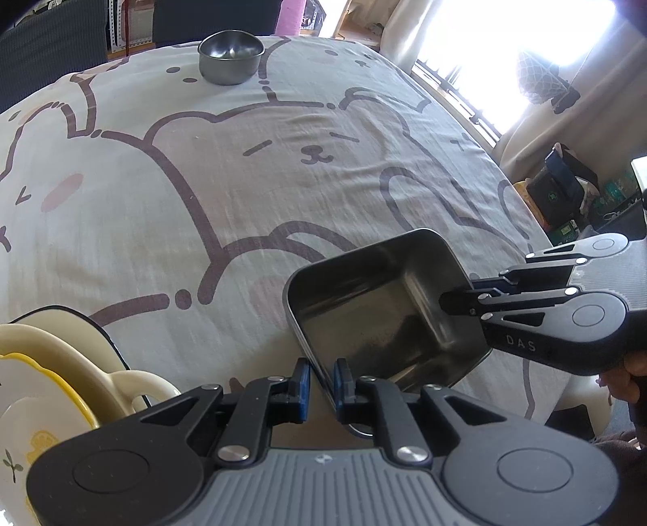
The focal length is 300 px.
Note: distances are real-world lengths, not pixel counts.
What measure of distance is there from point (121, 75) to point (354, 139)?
1.140ft

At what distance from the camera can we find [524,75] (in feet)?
3.273

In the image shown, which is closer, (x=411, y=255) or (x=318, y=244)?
(x=411, y=255)

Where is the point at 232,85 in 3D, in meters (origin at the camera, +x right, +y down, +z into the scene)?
(-0.115, -0.267, 0.306)

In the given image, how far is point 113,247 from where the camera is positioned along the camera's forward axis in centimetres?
19.4

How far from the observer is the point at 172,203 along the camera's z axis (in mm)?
224

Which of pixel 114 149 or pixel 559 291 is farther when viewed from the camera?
pixel 114 149

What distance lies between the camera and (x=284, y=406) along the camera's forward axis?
0.319ft

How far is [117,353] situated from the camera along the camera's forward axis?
13.5 cm

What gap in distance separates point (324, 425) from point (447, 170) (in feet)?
1.121

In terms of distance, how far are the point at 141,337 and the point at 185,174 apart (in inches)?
5.87

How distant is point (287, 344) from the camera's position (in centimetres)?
20.8

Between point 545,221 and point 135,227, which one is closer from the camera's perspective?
point 135,227

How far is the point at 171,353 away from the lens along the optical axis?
0.183 meters

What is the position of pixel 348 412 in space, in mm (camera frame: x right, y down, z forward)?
(9, 40, 99)

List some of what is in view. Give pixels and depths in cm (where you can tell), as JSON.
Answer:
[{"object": "bear-print tablecloth", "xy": [242, 182], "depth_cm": 25.1}, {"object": "floor", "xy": [620, 416]}, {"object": "square steel tray", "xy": [375, 316], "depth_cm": 21.9}, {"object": "round steel bowl", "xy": [230, 58]}]

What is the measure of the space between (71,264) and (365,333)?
238 mm

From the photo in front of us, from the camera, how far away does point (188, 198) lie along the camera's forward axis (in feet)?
0.752
